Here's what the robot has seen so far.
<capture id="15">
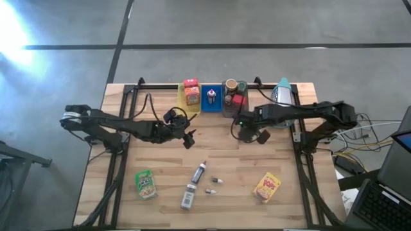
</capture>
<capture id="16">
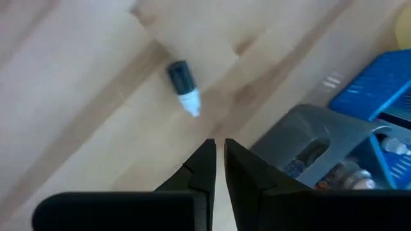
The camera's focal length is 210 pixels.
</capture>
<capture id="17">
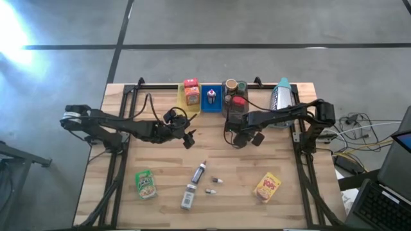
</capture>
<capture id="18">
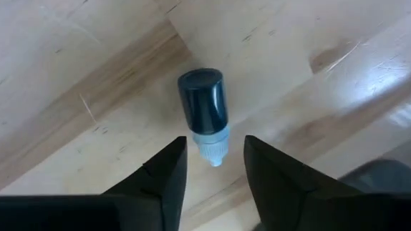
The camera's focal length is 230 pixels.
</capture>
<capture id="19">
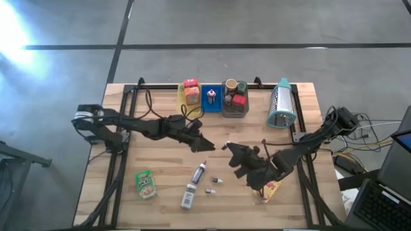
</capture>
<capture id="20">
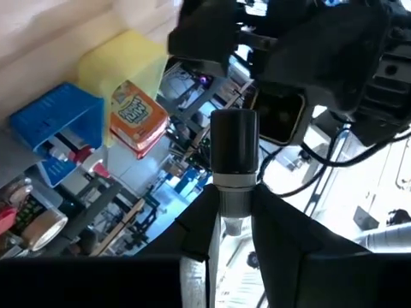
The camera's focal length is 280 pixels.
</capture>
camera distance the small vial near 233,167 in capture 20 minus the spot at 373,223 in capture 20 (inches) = -100.8
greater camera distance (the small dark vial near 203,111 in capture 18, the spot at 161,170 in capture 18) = small dark vial near 203,111 in capture 18
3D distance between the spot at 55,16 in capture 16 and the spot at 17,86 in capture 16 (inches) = 2.2
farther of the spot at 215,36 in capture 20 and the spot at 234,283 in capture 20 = spot at 234,283 in capture 20
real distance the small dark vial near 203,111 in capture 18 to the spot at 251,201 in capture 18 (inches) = 3.6
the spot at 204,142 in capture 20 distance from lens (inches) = 144.2
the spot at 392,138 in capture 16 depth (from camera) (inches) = 9.8
